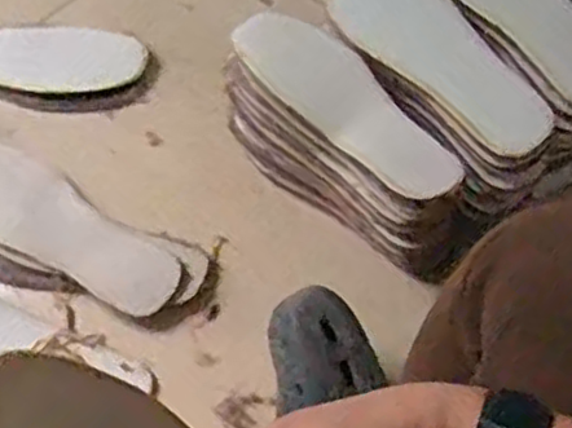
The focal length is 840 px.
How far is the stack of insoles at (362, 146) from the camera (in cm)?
74.3
